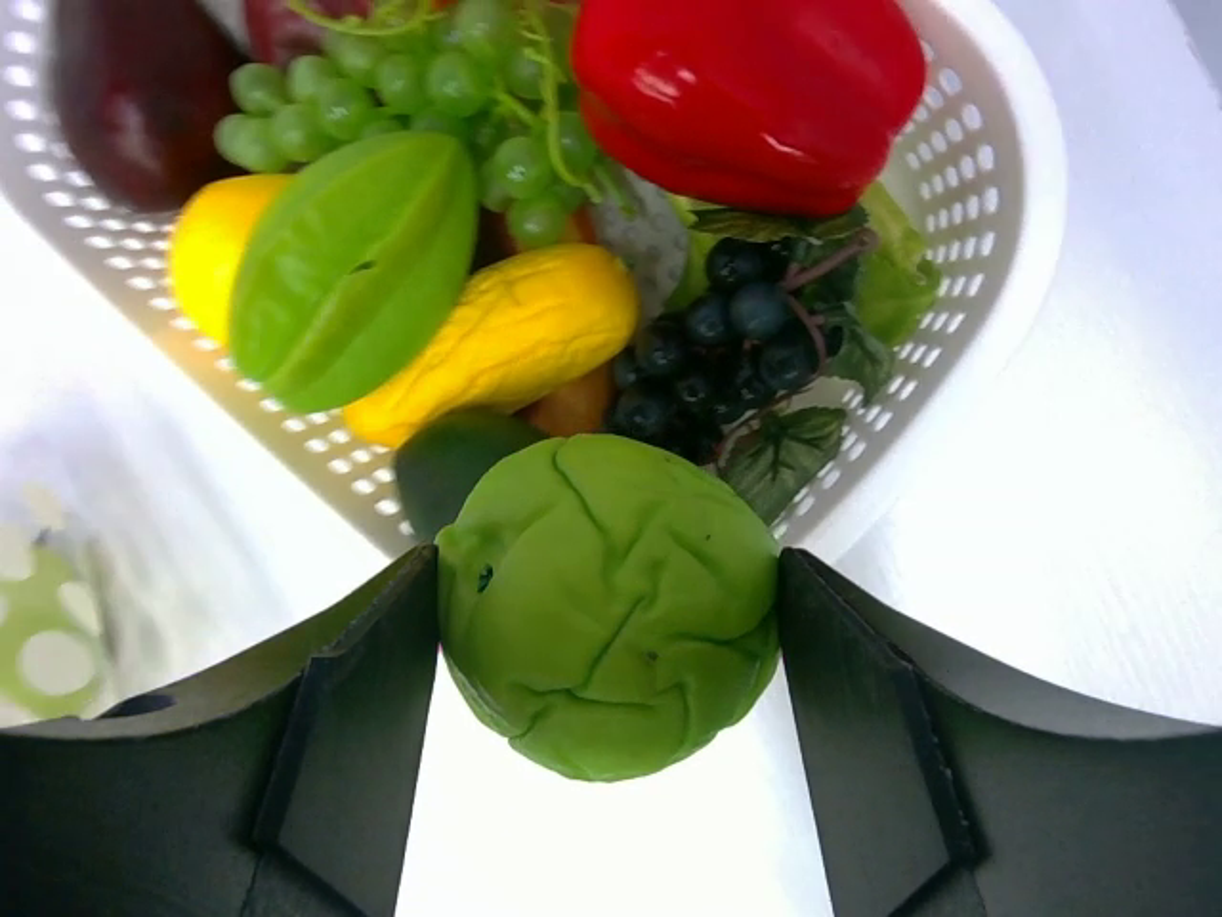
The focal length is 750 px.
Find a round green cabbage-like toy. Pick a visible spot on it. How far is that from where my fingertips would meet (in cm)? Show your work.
Where the fingertips would meet: pixel (609, 564), depth ≈ 14.9 cm
Round green cabbage-like toy: pixel (608, 602), depth ≈ 12.6 cm
Forward = object depth - fingertip depth = 12.6 - 14.9 = -2.3 cm
Right of the fingertips ≈ 0.0 cm
Down from the fingertips ≈ 0.4 cm
Distance = √(forward² + right² + down²) = √((-2.3)² + 0.0² + 0.4²) = 2.3 cm
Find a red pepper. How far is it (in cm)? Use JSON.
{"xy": [745, 92], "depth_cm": 18.8}
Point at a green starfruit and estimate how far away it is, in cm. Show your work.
Pixel: (354, 258)
Edge pixels: (260, 381), (456, 139)
Span in the image = √((456 - 260)² + (381 - 139)²) = 311 px
Physical span ≈ 9.5 cm
Depth = focal length × physical span / span in the image = 750 × 9.5 / 311 = 22.9 cm
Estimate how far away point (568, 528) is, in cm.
12.8
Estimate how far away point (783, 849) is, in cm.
32.9
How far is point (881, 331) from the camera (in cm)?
24.5
